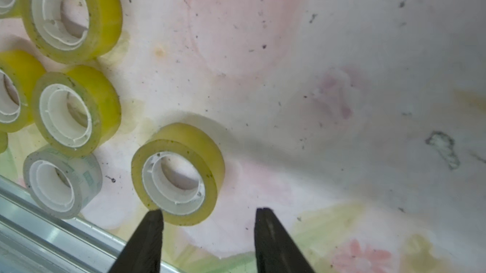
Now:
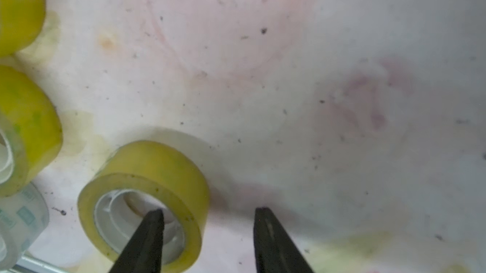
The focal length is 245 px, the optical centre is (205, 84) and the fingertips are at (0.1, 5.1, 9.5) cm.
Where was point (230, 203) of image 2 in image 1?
[239, 175]
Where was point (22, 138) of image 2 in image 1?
[99, 114]
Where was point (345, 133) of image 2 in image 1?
[322, 121]
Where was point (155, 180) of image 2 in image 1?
[187, 145]
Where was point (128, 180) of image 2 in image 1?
[168, 144]
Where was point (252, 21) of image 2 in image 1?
[257, 40]
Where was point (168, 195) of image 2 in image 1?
[195, 157]
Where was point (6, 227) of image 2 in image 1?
[77, 182]
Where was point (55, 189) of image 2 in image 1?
[110, 160]
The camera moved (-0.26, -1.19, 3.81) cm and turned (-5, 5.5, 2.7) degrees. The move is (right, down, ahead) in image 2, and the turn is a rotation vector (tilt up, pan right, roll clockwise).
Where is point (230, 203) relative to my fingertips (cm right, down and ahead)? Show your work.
Same point in image 1: (239, 175)
Lens distortion: small
Without the rotation = (239, 175) rotated by (5, -5.5, -2.7) degrees = (218, 150)
Disparity in y = 150 - 203 = -53 px
Pixels from centre = 150 - 84 = 66 px
Depth = (focal length · move down - pixels from centre · move ahead) / disparity = (245 · (-1.19) - 66 · 3.81) / (-53) = (-291.55 - 251.46) / (-53) = -543.01 / (-53) = 10.2 cm
Right of the camera ≈ 1.0 cm
Down from the camera ≈ 4.6 cm
Offset = (right, down, depth) - fingertips = (1.0, 4.6, 10.2) - (0.1, 5.1, 9.5) = (0.9, -0.5, 0.7) cm
Would the fingertips close on that exact spot? maybe
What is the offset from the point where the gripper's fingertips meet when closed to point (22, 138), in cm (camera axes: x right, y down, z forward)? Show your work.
Same point in image 1: (99, 114)
Lens distortion: small
Without the rotation = (99, 114) rotated by (5, -5.5, -2.7) degrees = (72, 99)
Disparity in x = 72 - 22 = 50 px
Pixels from centre = 72 - 205 = -133 px
Depth = (focal length · move right - pixels from centre · move ahead) / disparity = (245 · (-0.26) - (-133) · 3.81) / 50 = (-63.7 - (-506.73)) / 50 = 443.03 / 50 = 8.9 cm
Right of the camera ≈ -6.7 cm
Down from the camera ≈ 1.8 cm
Offset = (right, down, depth) - fingertips = (-6.7, 1.8, 8.9) - (0.1, 5.1, 9.5) = (-6.8, -3.3, -0.6) cm
Would the fingertips close on that exact spot? no
